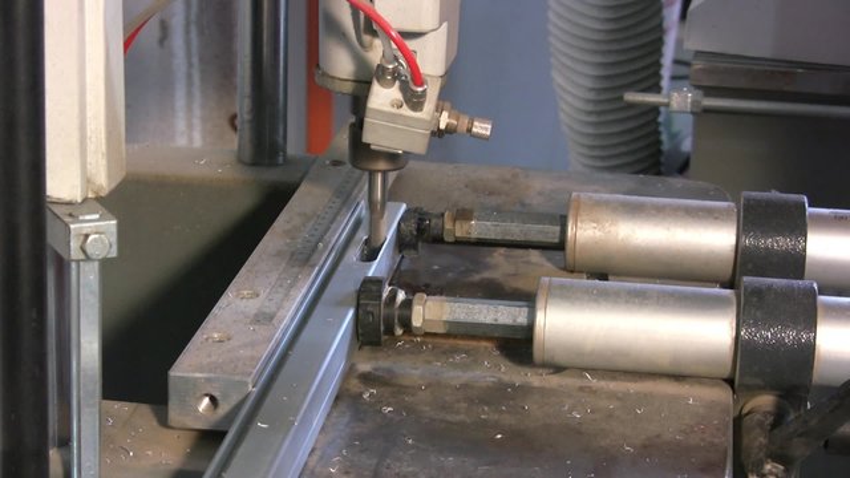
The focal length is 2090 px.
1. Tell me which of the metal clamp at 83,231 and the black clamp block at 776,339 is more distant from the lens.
the black clamp block
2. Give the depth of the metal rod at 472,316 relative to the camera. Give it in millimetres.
1203 mm
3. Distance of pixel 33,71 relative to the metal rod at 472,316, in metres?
0.383 m
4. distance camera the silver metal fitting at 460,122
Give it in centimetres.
118.3 cm
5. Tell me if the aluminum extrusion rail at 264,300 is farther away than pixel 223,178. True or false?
false
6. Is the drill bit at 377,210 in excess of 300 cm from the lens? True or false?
false
